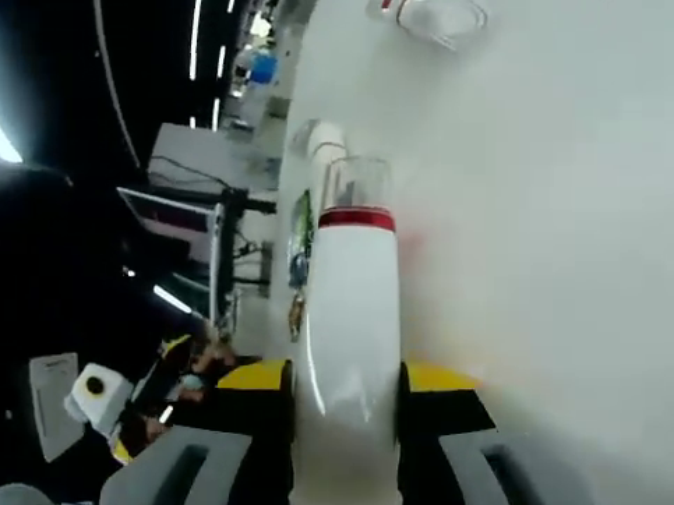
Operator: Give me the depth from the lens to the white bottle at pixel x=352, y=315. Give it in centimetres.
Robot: 10.4
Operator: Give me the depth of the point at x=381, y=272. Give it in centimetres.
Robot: 11.2
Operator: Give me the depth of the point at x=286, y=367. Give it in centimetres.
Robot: 10.7
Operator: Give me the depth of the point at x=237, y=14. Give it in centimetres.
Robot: 371.3
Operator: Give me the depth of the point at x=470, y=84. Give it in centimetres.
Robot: 10.8
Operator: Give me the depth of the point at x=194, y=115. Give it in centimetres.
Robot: 428.5
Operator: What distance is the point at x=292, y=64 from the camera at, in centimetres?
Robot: 224.8
